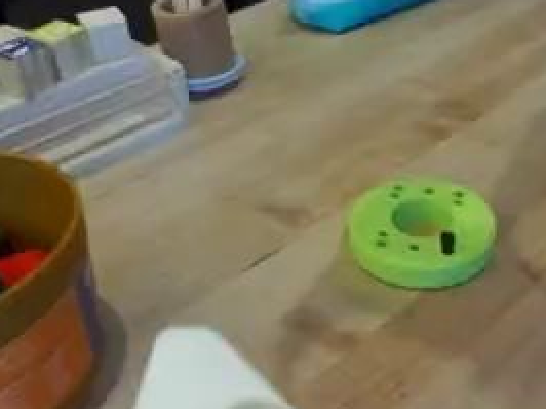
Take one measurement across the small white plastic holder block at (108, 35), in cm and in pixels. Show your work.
Actual size ≈ 3.6 cm
Edges: (98, 10), (117, 58)
Size in the image = sqrt((117 - 98)^2 + (58 - 10)^2) = 52 px
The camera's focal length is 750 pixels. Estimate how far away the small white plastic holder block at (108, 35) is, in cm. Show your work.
Distance from the camera = focal length * actual size / size in the image = 750 * 3.6 / 52 = 51.9 cm
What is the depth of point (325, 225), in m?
0.48
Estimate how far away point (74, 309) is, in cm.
32.7
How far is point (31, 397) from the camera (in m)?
0.32
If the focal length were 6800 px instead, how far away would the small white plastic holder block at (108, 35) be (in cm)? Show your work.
Distance from the camera = focal length * actual size / size in the image = 6800 * 3.6 / 52 = 470.8 cm
